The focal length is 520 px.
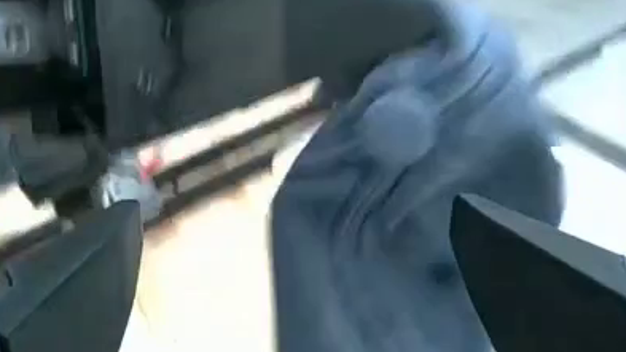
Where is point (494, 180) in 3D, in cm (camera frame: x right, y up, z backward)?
(4.8, -0.1, -14.4)

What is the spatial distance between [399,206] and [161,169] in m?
0.55

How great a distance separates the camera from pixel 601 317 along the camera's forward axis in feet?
0.26

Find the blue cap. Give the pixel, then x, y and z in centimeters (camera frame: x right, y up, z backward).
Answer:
[405,204], at (2.4, -0.7, -14.3)

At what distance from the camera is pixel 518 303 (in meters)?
0.10

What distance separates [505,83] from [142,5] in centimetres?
9.4

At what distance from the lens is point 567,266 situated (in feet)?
0.27

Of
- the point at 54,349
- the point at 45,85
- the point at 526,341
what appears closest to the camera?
the point at 54,349

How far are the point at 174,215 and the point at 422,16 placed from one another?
1.765 ft

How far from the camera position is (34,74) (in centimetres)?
11.5

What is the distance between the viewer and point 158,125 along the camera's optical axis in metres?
0.13

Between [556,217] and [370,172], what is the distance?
5.1cm

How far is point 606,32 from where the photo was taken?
2.29 meters

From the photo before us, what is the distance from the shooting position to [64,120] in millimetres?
132

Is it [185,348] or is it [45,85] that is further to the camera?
[185,348]

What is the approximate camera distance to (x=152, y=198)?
603mm

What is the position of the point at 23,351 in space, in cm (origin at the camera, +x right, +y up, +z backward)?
(-3.6, -2.2, -6.2)

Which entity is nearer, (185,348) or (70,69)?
(70,69)
